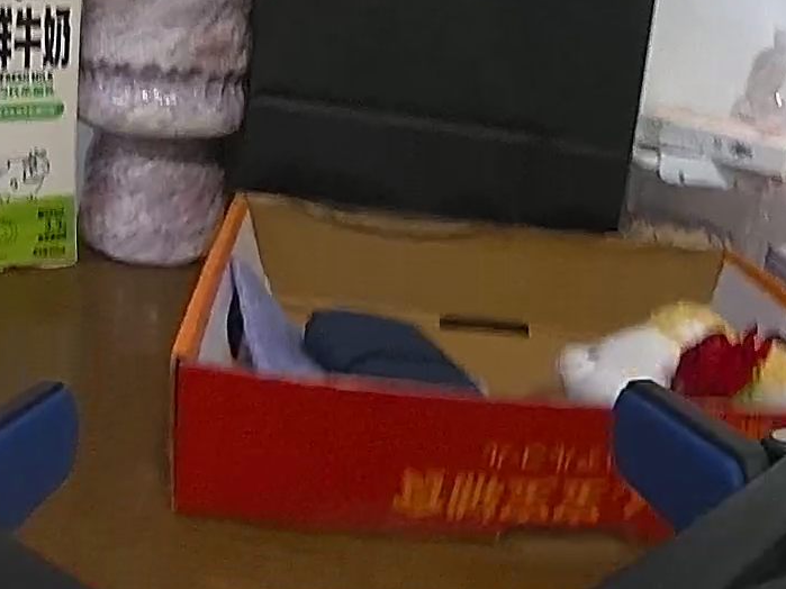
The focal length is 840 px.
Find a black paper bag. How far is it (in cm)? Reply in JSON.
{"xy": [452, 28], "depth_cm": 52.3}
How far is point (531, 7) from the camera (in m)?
0.515
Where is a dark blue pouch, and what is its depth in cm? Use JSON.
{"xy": [390, 349], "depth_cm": 39.9}
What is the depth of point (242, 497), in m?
0.307
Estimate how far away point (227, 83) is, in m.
0.548
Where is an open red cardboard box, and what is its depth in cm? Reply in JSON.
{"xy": [407, 467], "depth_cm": 30.2}
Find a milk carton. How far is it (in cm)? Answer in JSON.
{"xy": [19, 96], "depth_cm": 50.0}
